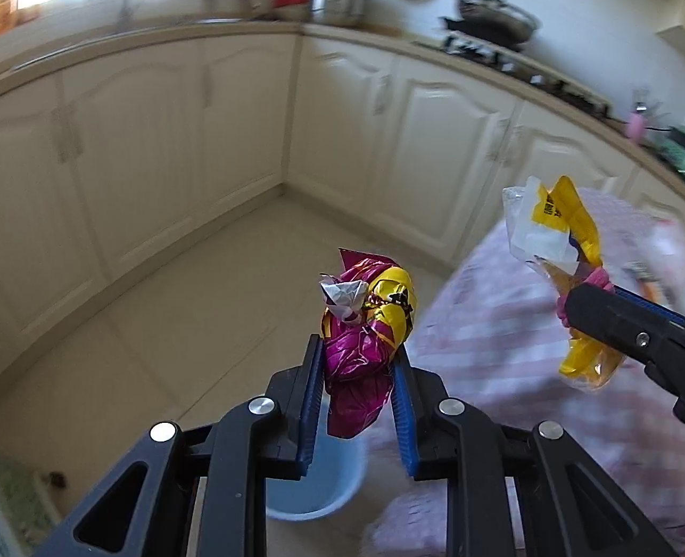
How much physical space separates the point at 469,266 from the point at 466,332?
0.575 ft

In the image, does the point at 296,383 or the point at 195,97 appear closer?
the point at 296,383

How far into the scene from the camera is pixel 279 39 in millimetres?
911

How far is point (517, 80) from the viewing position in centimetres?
70.5

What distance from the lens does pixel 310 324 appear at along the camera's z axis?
1.02m

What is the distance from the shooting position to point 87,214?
685mm

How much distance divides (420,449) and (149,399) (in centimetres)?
90.1

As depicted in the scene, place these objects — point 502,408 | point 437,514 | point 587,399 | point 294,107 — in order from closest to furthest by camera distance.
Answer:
1. point 587,399
2. point 502,408
3. point 437,514
4. point 294,107

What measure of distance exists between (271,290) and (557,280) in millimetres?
1021

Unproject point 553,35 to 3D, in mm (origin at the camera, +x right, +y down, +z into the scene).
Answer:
(881, -1014, 879)

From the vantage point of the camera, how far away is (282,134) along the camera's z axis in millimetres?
1241

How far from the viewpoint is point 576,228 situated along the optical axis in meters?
0.12

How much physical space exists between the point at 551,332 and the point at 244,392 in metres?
0.79

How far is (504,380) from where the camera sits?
0.755 ft

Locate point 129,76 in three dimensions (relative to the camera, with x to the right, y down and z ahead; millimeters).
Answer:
(-537, -489, 574)

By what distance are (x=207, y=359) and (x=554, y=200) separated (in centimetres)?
92.0

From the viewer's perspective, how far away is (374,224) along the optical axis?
129.1 cm

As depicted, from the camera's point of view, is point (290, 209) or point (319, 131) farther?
point (290, 209)

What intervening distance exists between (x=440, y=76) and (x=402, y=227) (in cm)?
57.5

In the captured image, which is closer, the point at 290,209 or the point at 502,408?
the point at 502,408

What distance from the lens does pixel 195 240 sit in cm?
114.9

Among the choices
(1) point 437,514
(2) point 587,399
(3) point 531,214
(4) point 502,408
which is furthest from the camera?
(1) point 437,514

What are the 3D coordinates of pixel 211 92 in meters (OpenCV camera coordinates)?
(-0.408, -0.559, 0.832)
